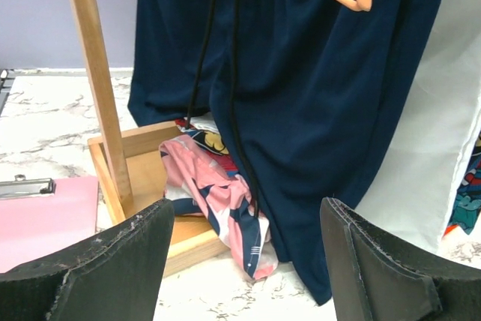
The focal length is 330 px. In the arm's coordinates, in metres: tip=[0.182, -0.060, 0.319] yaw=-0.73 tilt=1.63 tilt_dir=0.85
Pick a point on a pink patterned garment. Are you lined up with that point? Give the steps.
Pink patterned garment: pixel (216, 187)
Spot straight below the gripper: below the image
Offset right in the image ≈ -0.017 m
Offset up in the image ≈ 0.189 m
Image right, in the arm's axes = (cos(yaw), sin(yaw)) = (cos(-0.73), sin(-0.73)) = (0.745, -0.667)
Image up, in the arm's axes = (-sin(yaw), cos(yaw)) = (0.667, 0.745)
Move = offset right × image right + offset up × image up = -0.017 × (0.745, -0.667) + 0.189 × (0.667, 0.745) = (0.113, 0.152) m
New position = tip + move = (0.182, -0.060) + (0.113, 0.152) = (0.295, 0.092) m
Length of the move = √(0.113² + 0.152²) = 0.189 m
Lined up (within 0.02 m)? 0.189 ≥ 0.02, so no
